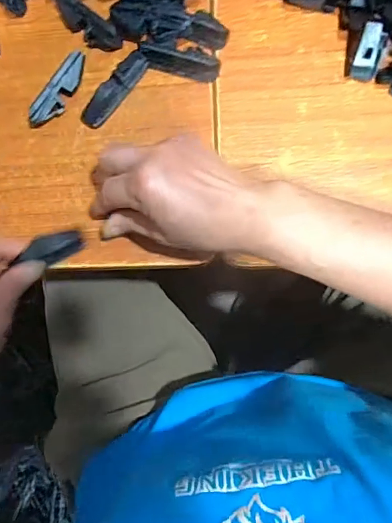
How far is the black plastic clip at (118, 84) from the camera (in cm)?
37.8
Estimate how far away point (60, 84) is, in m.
0.38
